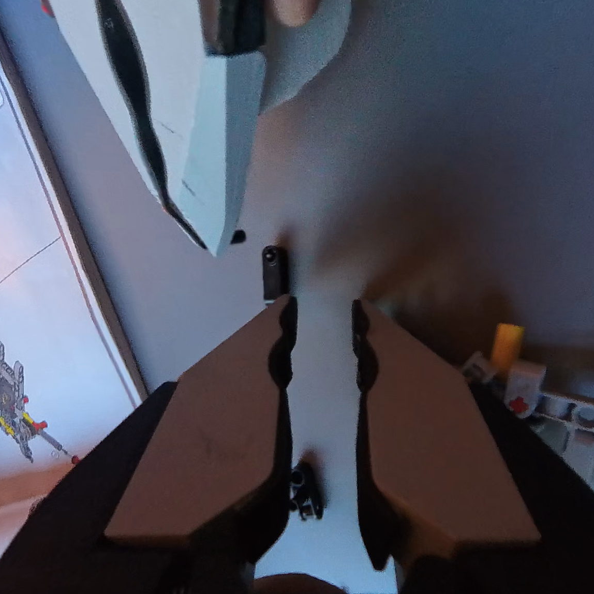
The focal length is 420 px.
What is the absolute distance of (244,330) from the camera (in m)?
0.114

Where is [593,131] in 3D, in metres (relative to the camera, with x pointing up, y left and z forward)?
(0.047, -0.087, 0.123)

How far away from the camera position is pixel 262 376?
0.312 feet

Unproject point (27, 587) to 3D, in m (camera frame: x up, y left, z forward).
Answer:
(-0.041, 0.037, 0.056)

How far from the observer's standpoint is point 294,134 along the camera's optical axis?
16.5 centimetres

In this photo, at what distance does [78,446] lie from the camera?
0.216 m

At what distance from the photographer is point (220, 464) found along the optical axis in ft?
0.241

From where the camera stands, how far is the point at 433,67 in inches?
5.60

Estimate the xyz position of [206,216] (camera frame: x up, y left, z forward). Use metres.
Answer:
(0.022, 0.025, 0.125)

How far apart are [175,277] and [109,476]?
126mm

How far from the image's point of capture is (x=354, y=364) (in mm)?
156

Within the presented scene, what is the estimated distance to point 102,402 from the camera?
0.207 meters

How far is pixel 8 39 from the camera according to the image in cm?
23.0
